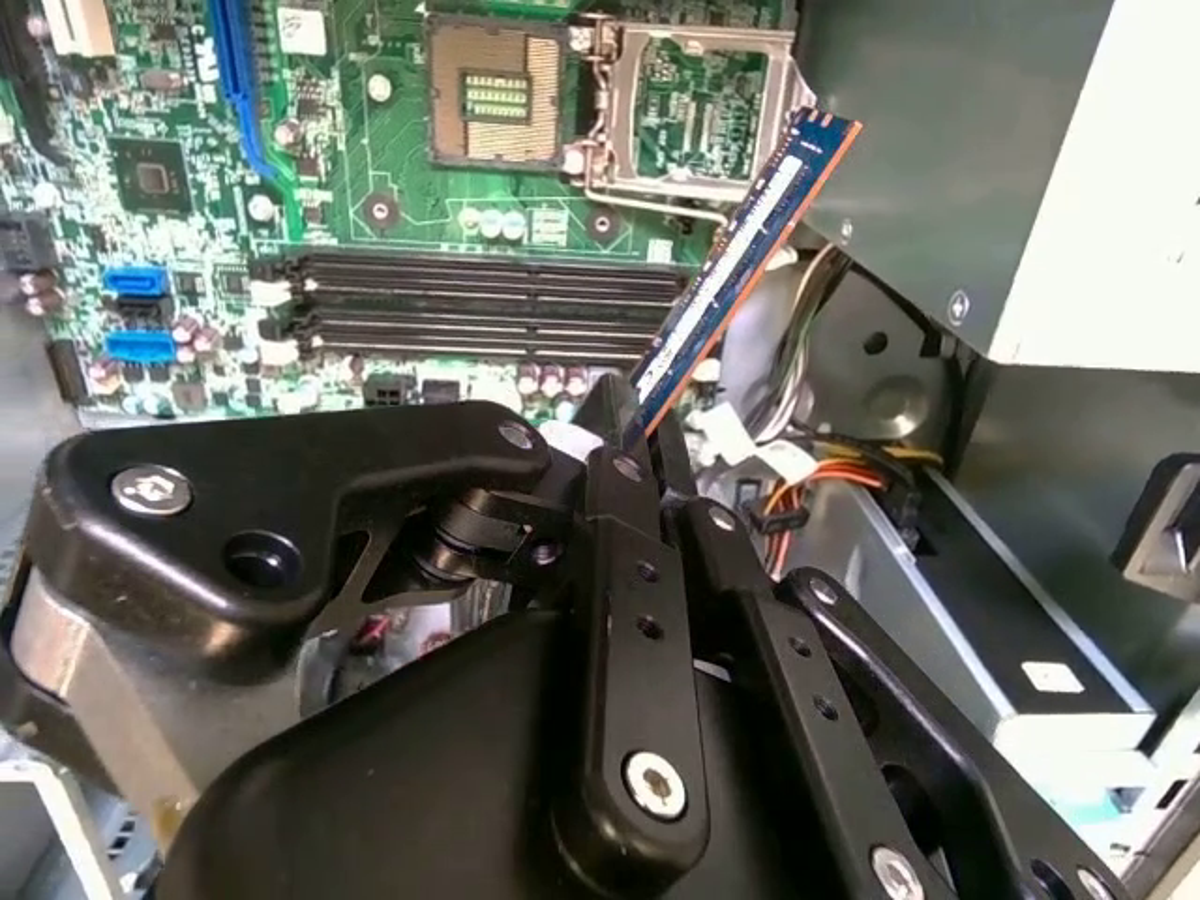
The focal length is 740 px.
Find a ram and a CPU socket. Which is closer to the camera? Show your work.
Ram: pixel (743, 257), depth ≈ 13.8 cm
CPU socket: pixel (494, 92), depth ≈ 23.2 cm
Compare the depths: 13.8 < 23.2
Answer: ram
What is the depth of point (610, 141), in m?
0.236
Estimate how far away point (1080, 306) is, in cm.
12.9
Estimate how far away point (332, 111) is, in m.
0.232
